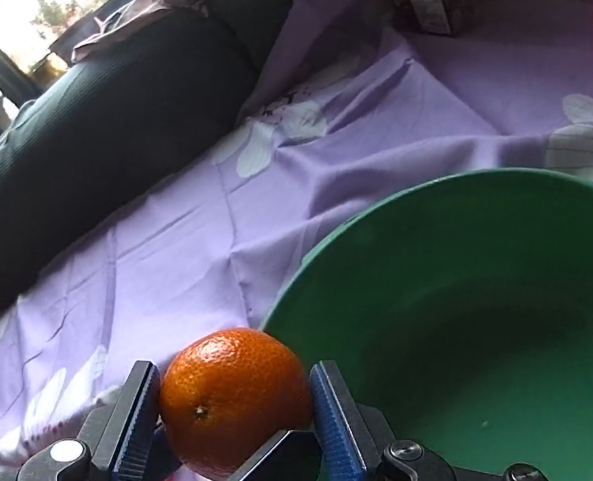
**Is the spot at pixel (x=43, y=296) nearer to the point the photo was taken from than the spot at pixel (x=152, y=377)?**
nope

**the depth at the spot at pixel (x=493, y=454)? Use a full sentence.**
Measured from the camera, the spot at pixel (x=493, y=454) is 164 mm away.

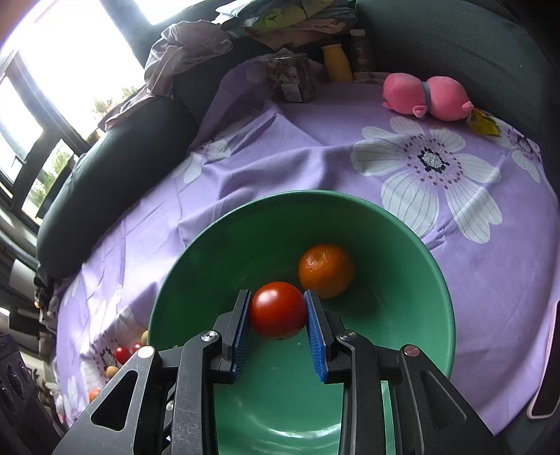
**Is the spot at pixel (x=152, y=109) nearer to the point the photo was taken from than the spot at pixel (x=256, y=249)?**
nope

**the depth at the spot at pixel (x=214, y=98)? Use a full sentence.**
Measured from the camera, the spot at pixel (x=214, y=98) is 405 mm away.

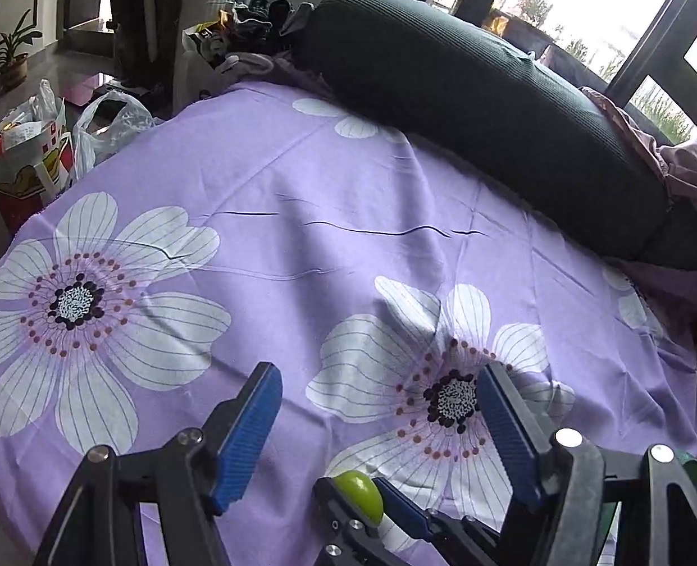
**Is the spot at pixel (x=578, y=81) nearer to the point the photo was taken from than the spot at pixel (x=279, y=478)?**
nope

**the depth at the spot at pixel (x=442, y=6)? Use a full sentence.**
Measured from the camera, the spot at pixel (x=442, y=6) is 858 mm away.

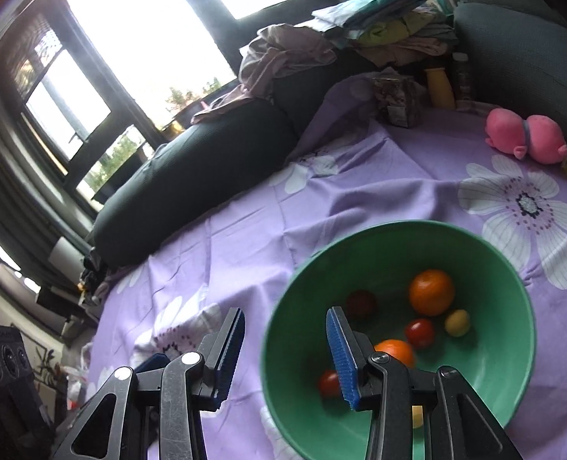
**Is the spot at pixel (x=217, y=102) nearer to the point the photo was taken from than the spot at pixel (x=282, y=98)?**
nope

**the depth at the spot at pixel (x=230, y=200)? Use a full sentence.**
Measured from the camera, the spot at pixel (x=230, y=200) is 562 mm away.

